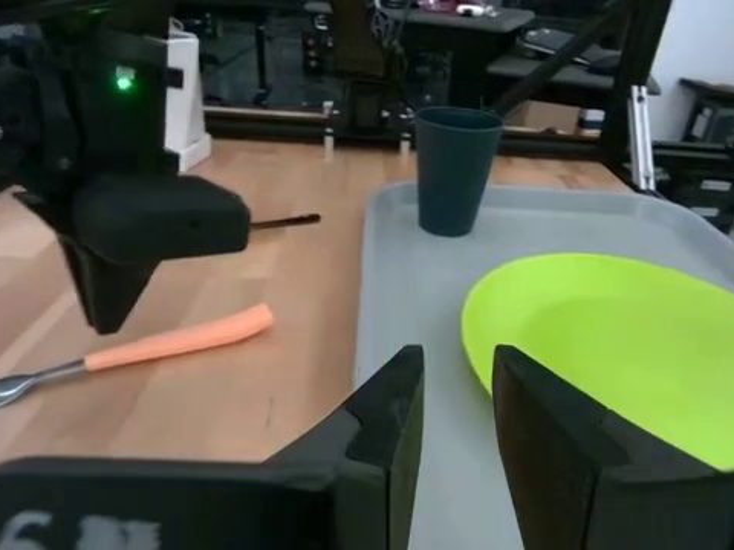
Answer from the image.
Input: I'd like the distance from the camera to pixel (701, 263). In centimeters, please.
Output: 46.0 centimeters.
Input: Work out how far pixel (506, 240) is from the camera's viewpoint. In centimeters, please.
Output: 48.1 centimeters, roughly.
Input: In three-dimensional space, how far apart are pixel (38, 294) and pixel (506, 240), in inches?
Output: About 15.4 inches, straight-line.
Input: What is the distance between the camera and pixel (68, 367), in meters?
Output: Close to 0.304 meters.
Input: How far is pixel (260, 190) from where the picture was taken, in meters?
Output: The depth is 0.566 meters.
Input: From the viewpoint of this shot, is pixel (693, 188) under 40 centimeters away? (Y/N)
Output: N
